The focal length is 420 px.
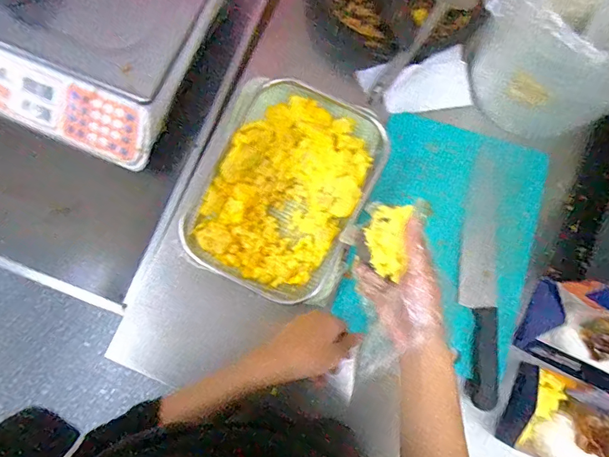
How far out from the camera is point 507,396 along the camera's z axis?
0.565 meters

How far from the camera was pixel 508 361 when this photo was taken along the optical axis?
575 mm

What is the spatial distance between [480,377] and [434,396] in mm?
217

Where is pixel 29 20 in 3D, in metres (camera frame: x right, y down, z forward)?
(-0.447, -0.339, 0.676)

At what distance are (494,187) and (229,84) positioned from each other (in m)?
0.449

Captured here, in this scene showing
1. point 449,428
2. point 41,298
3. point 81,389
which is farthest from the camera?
point 81,389

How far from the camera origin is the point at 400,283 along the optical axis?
39.2 centimetres

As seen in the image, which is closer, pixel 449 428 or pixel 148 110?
pixel 449 428

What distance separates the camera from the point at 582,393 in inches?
20.55

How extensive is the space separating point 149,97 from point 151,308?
11.85 inches

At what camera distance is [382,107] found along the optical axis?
0.643m

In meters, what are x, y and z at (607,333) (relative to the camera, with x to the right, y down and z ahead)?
(0.382, 0.132, 0.530)

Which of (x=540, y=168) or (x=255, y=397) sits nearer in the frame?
(x=255, y=397)

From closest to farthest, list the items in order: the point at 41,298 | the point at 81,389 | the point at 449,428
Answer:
the point at 449,428 → the point at 41,298 → the point at 81,389

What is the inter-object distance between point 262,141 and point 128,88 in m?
0.199

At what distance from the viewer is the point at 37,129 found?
0.611m

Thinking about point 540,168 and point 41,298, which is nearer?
point 41,298

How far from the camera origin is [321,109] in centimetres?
59.9

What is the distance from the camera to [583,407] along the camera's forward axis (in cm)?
52.0

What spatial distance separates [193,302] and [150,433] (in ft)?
0.934

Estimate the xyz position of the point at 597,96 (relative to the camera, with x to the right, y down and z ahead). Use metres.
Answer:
(0.371, -0.167, 0.528)

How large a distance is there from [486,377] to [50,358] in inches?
23.49

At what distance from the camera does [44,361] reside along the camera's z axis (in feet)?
1.892
